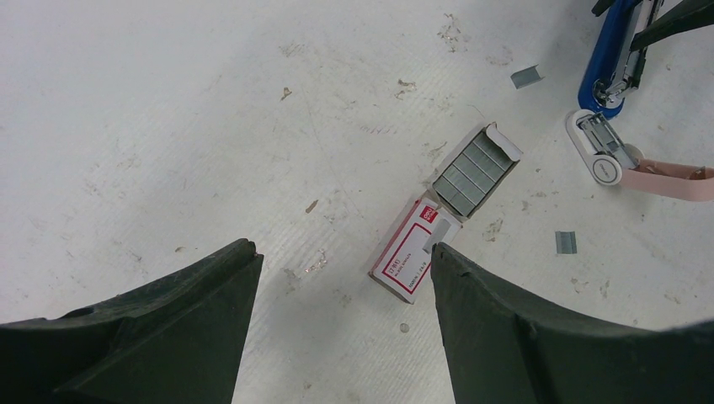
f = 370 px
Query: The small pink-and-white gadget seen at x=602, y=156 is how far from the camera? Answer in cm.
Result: 28.7 centimetres
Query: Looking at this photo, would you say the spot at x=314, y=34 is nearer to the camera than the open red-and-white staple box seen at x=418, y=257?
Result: No
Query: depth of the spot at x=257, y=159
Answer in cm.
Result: 27.2 centimetres
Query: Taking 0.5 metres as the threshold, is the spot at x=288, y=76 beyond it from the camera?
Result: No
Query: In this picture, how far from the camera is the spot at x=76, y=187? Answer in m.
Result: 0.254 metres
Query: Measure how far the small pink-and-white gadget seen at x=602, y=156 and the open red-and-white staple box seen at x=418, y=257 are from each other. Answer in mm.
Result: 175 millimetres
